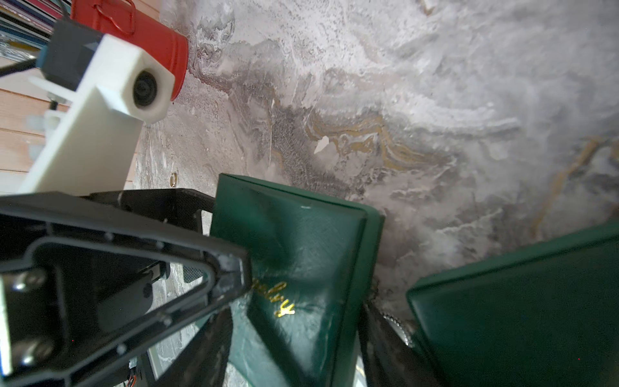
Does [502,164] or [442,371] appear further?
[502,164]

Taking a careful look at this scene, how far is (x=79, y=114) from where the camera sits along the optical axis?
0.10 meters

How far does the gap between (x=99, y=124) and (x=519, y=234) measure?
0.628 ft

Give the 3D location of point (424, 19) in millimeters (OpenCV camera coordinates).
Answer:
(61, -76, 103)

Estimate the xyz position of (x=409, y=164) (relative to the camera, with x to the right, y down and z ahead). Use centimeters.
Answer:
(5.4, -1.2, 10.4)

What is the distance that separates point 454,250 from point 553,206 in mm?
33

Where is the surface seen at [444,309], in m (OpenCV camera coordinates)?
(0.043, 0.032, 0.063)

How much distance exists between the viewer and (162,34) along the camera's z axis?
28.2 centimetres

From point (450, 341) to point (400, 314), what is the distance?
4.4 centimetres

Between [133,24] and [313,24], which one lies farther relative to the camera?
[133,24]

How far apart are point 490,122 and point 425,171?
28mm

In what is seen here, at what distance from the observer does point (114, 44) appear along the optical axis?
104mm

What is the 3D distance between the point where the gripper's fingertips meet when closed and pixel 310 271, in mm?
22

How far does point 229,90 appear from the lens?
0.22 meters

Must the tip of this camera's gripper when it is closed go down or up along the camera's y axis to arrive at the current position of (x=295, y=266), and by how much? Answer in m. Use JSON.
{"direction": "up", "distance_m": 0.021}

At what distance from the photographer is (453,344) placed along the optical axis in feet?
0.20

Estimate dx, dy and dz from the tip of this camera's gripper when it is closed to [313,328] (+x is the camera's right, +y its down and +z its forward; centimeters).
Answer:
(0.6, 0.0, -1.0)

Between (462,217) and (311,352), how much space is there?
3.15 inches

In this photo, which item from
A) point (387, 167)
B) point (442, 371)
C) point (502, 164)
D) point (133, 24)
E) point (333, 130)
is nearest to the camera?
point (442, 371)

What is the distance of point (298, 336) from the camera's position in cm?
9.0

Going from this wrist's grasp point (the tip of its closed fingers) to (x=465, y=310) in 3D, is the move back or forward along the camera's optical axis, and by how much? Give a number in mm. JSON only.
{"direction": "back", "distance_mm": 35}

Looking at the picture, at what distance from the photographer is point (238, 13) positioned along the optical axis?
0.718 feet

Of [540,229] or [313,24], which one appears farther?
[313,24]

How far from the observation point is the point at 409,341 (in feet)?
0.33

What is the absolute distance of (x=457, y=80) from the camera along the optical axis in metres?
0.09

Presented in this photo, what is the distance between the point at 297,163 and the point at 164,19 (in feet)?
1.43

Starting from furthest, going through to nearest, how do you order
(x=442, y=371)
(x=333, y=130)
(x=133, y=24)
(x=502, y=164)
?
(x=133, y=24) > (x=333, y=130) > (x=502, y=164) > (x=442, y=371)
